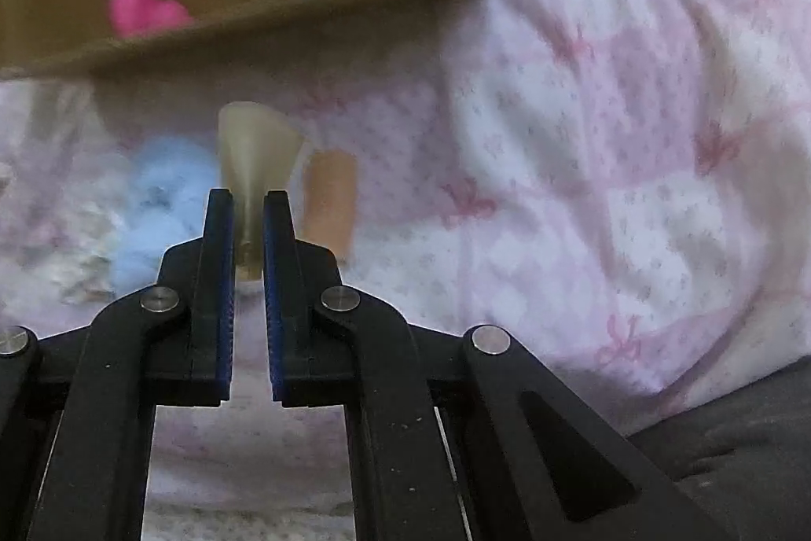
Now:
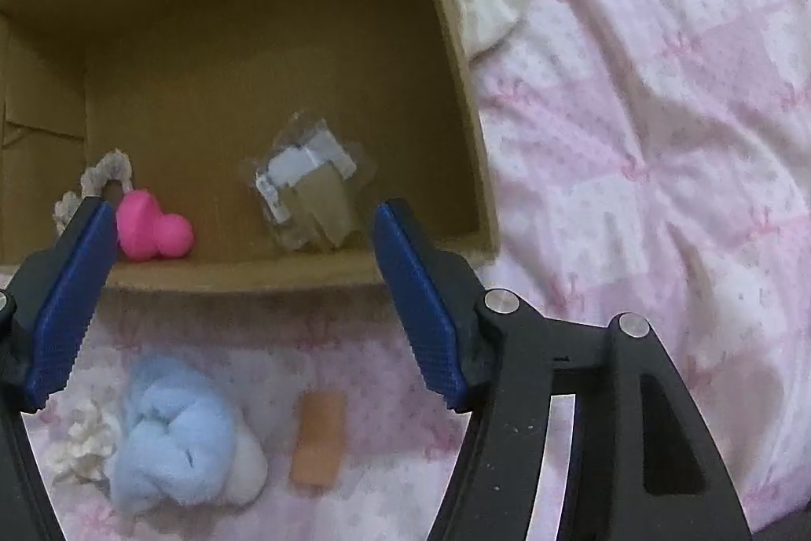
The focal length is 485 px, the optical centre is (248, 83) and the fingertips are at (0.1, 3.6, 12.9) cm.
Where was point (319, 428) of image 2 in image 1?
[329, 200]
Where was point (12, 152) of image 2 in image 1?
out of view
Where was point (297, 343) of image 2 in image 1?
[301, 110]
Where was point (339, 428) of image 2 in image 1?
[349, 199]
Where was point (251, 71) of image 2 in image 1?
out of view
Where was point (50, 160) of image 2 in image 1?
out of view
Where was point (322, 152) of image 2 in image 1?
out of view
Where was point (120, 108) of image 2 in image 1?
out of view
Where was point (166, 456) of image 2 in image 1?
[169, 232]
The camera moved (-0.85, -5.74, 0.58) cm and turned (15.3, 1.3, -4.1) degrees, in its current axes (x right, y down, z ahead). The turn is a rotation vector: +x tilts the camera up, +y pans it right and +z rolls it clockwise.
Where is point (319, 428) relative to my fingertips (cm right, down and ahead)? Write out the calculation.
In image 1: (329, 200)
Lens distortion: too large to triangulate
Estimated depth: about 18.7 cm
Right of the camera: about 3.4 cm
Down from the camera: about 16.5 cm
Offset = (right, down, depth) - fingertips = (3.4, 16.5, 18.7) - (0.1, 3.6, 12.9) = (3.3, 12.9, 5.8) cm
Would closing now pinch that exact spot? no
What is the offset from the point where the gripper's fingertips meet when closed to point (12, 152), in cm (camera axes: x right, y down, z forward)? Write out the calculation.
In image 1: out of view, so can't triangulate
Estimated depth: about 29.7 cm
Right of the camera: about -15.9 cm
Down from the camera: about 4.6 cm
Offset = (right, down, depth) - fingertips = (-15.9, 4.6, 29.7) - (0.1, 3.6, 12.9) = (-16.0, 1.0, 16.8) cm
Would closing now pinch that exact spot? no
